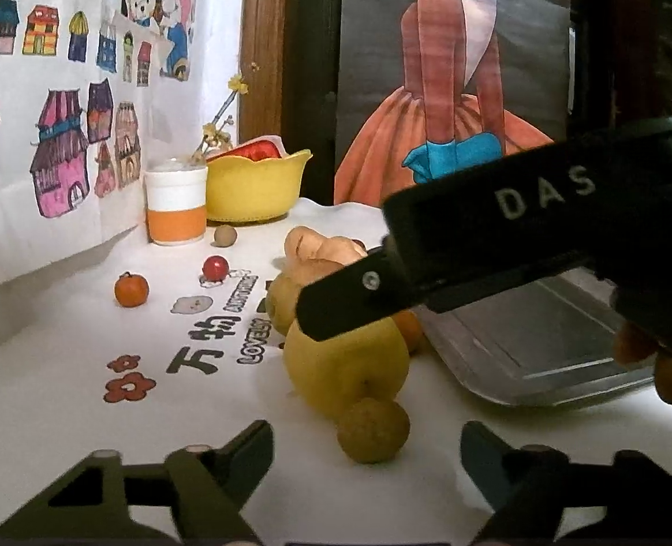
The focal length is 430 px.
**Question:** Could you estimate how much farther pixel (x=229, y=205) is from the camera than pixel (x=568, y=376) (metres)? Round it. Digits only.
**Answer:** 0.37

**Question:** Let me know the depth of pixel (x=396, y=533). Answer in metres. Round it. Digits only.
**Answer:** 0.13

**Question:** What's the 3D distance pixel (x=396, y=533) to pixel (x=56, y=40) (metres)? Round it. Digits only.
**Answer:** 0.42

